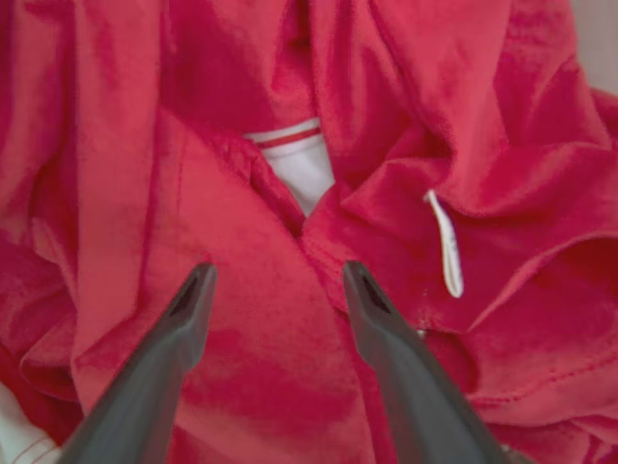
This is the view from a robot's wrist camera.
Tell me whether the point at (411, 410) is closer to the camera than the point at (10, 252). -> yes
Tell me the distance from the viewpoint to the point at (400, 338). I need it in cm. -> 7.1 cm
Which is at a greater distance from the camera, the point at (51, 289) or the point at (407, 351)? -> the point at (51, 289)
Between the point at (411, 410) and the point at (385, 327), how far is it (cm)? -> 1.8 cm
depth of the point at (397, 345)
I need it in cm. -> 7.0 cm
